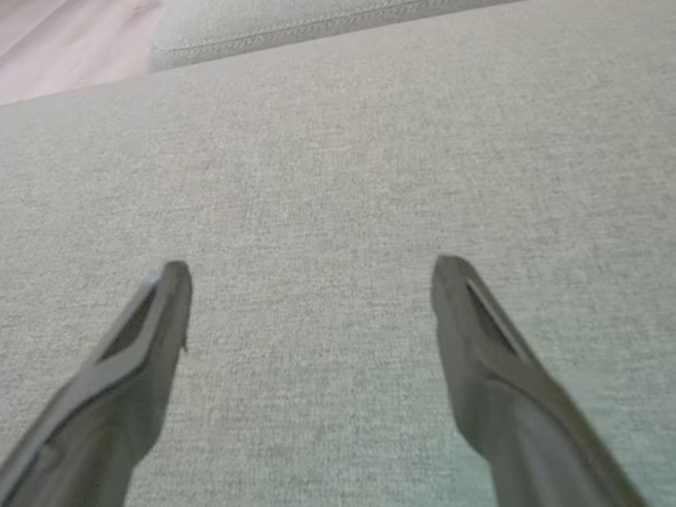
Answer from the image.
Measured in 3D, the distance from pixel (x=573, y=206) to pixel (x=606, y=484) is 15.3 cm.
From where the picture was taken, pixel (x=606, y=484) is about 6.7 cm away.
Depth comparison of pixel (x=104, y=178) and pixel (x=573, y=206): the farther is pixel (x=104, y=178).
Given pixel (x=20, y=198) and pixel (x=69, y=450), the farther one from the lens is pixel (x=20, y=198).
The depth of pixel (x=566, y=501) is 6.7 cm.
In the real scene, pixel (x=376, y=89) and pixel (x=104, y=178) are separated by 13.9 cm, point to point.
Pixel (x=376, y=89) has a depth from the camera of 29.6 cm.
